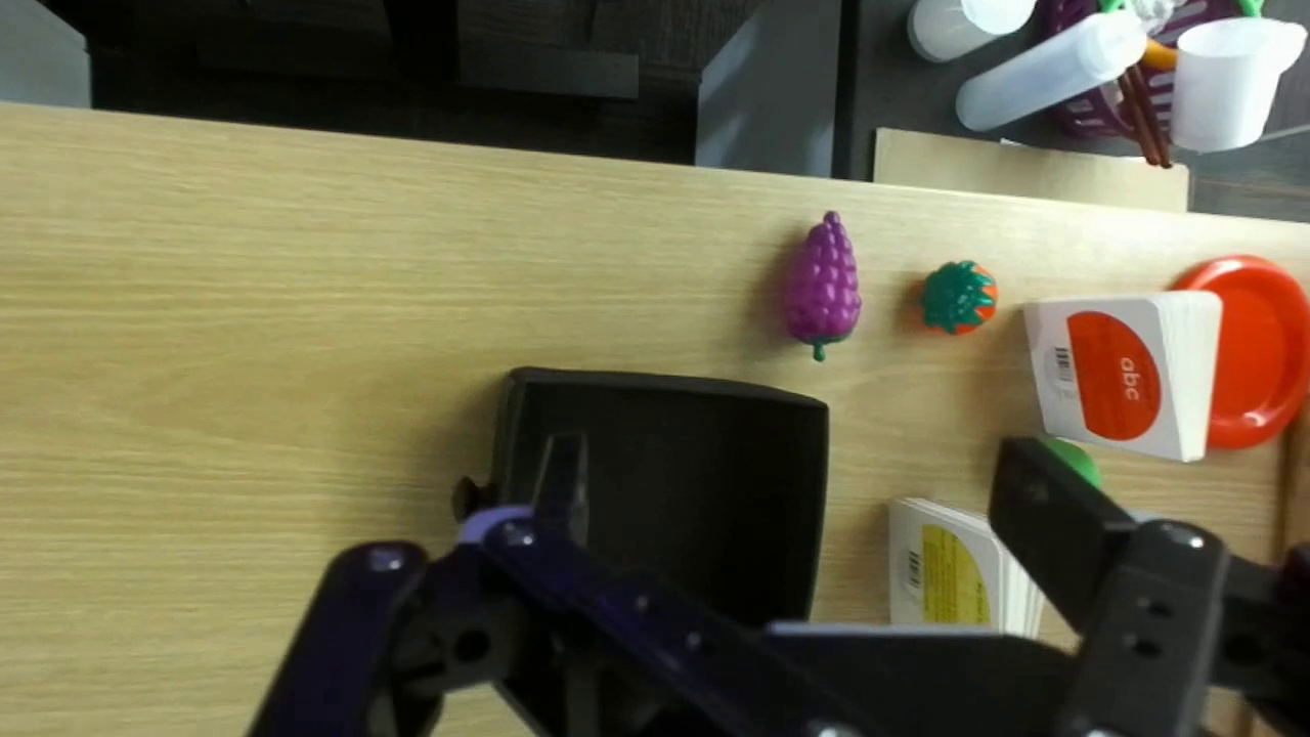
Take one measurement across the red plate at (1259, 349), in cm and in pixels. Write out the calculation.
Real size ≈ 13.9 cm
Opposite edges: (1231, 255), (1274, 437)
Apparent size = √((1274 − 1231)² + (437 − 255)²) = 187 px
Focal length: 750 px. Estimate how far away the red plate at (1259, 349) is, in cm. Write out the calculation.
Depth = focal length × real size / apparent size = 750 × 13.9 / 187 = 55.7 cm
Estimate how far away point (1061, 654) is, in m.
0.092
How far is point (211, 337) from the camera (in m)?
0.385
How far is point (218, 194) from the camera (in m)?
0.382
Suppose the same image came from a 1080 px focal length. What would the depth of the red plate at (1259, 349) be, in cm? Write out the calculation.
Depth = focal length × real size / apparent size = 1080 × 13.9 / 187 = 80.3 cm
